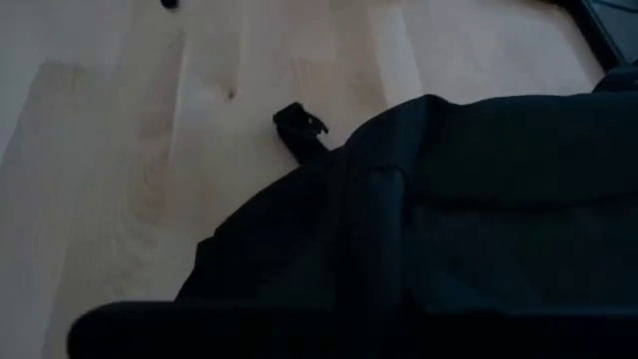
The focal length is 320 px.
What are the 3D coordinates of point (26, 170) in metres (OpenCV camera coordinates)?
(-0.170, -0.006, 0.186)

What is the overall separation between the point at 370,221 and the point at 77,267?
0.548 ft

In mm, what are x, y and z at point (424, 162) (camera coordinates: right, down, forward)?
(60, -11, 188)

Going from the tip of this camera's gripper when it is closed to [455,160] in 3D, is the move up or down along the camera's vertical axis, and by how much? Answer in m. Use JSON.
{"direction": "up", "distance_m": 0.031}

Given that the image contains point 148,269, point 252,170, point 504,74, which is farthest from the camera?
point 504,74

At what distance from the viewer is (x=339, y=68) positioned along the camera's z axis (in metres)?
0.298

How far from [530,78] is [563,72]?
68mm

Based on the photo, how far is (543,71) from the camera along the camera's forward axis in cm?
39.3

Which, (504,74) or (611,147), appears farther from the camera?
(504,74)

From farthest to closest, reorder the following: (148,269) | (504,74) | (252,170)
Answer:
(504,74) > (252,170) > (148,269)

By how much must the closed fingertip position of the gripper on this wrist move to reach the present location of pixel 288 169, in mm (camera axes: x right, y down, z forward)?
(-33, -27, 124)

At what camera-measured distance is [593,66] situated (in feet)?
1.424

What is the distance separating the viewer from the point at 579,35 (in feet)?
1.512

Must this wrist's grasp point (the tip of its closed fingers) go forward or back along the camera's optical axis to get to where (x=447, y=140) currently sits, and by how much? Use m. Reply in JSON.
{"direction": "forward", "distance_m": 0.078}

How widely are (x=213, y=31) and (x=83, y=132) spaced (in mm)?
131

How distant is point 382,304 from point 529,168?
16.5 cm

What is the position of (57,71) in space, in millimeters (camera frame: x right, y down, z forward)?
(-178, -74, 217)

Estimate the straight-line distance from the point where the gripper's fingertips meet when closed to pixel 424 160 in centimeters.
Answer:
9.8

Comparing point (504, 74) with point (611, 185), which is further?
point (504, 74)

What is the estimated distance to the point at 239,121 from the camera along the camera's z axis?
23.9 cm

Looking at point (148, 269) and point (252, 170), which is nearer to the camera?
point (148, 269)

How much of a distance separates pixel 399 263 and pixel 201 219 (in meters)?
0.156

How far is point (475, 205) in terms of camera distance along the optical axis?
0.188 metres

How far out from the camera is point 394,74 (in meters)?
0.316

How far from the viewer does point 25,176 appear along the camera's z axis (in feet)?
0.604

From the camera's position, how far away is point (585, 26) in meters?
0.464

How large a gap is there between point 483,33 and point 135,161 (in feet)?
1.334
